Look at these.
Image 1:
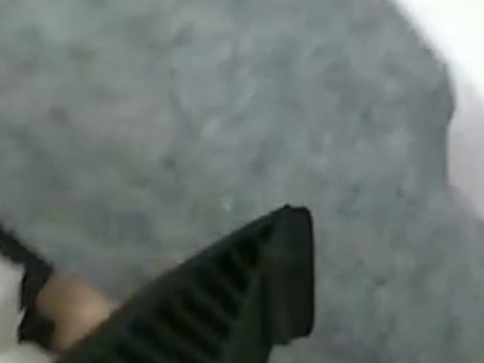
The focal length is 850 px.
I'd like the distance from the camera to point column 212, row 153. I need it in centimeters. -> 15.2
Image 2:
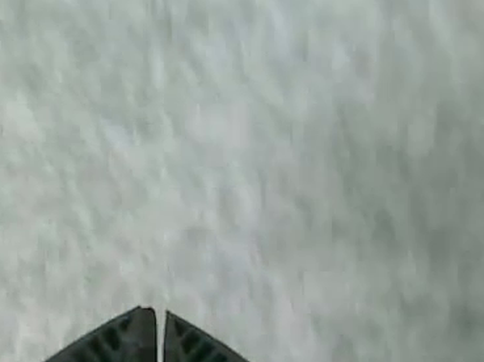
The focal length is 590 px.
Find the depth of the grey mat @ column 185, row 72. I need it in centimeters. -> 19.5
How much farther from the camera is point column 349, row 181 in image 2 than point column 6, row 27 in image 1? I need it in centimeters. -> 6.2
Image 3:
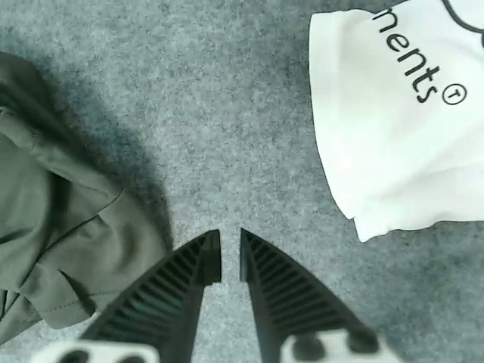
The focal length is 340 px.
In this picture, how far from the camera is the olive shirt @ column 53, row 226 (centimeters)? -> 23.0
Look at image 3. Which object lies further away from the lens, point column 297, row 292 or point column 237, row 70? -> point column 237, row 70
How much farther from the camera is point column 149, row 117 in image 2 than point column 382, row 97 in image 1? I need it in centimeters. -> 6.3
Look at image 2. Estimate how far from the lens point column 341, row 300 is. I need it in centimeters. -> 21.8
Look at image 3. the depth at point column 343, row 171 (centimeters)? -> 21.2
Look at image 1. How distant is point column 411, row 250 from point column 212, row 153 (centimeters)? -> 3.9
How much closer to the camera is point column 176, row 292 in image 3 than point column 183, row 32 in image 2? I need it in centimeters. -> 9.6
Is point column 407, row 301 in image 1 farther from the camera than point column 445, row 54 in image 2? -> no
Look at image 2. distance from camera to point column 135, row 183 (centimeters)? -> 20.0
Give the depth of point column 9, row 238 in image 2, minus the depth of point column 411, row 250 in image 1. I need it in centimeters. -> 4.5
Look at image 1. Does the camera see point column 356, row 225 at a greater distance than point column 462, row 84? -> yes
